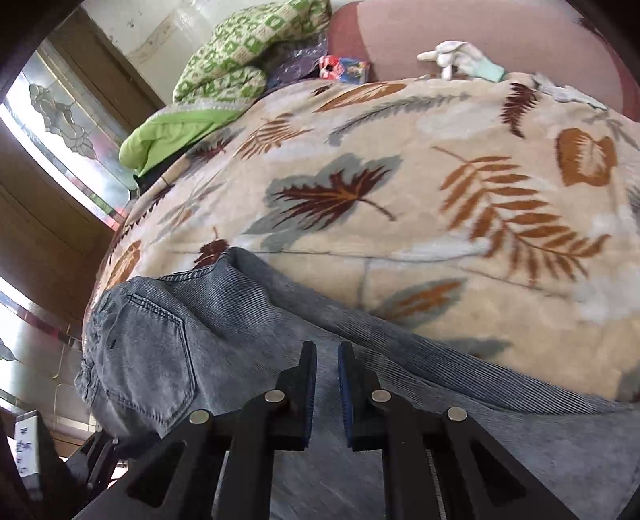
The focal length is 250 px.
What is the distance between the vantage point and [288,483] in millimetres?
98

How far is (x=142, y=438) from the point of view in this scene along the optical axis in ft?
0.44

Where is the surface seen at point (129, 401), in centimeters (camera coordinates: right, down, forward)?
(-18.1, 12.6, 15.0)

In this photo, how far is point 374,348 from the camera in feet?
0.42

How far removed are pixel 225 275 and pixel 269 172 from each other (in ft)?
0.56

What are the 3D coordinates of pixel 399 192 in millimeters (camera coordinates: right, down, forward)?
(67, -59, 199)

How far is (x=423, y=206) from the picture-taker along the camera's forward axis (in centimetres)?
18.2

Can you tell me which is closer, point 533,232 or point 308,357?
point 308,357

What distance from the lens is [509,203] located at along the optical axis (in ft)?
0.50

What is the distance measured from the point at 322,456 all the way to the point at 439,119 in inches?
13.40

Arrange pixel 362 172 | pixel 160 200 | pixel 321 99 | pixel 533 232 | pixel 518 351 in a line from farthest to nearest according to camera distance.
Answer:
pixel 160 200 > pixel 321 99 > pixel 362 172 > pixel 533 232 > pixel 518 351

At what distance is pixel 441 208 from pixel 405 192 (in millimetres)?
35

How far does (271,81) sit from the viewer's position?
476 millimetres

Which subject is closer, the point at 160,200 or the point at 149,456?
the point at 149,456

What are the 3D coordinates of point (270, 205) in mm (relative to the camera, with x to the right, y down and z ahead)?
(-53, -59, 256)

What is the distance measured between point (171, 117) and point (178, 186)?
0.18 meters

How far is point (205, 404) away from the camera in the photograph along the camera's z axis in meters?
0.14

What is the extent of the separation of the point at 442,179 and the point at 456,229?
58 millimetres

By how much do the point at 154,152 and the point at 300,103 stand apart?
15.10 inches

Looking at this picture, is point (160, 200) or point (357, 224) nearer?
point (357, 224)

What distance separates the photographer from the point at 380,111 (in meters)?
0.30

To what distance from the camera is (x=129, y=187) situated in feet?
2.55

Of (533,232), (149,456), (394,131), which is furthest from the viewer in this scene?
(394,131)
